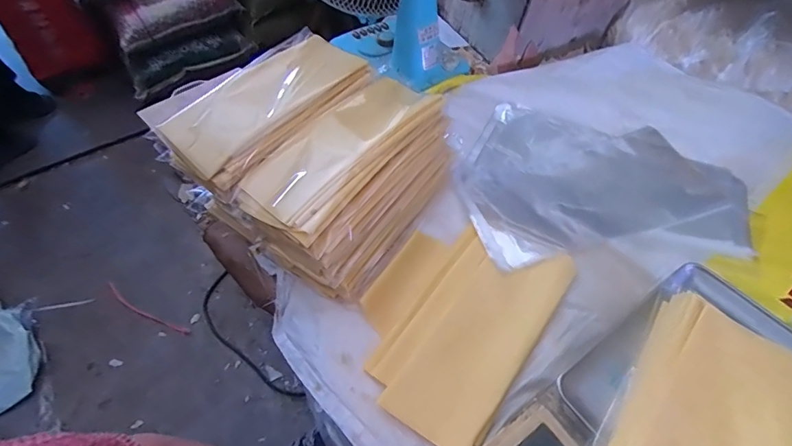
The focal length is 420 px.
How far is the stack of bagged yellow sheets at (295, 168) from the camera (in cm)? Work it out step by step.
Endpoints: (205, 229), (443, 103)
Real size ≈ 38.1 cm
Apparent size = √((443 − 205)² + (229 − 103)²) = 269 px
Distance from the camera = focal length × real size ÷ apparent size = 420 × 38.1 ÷ 269 = 59.5 cm
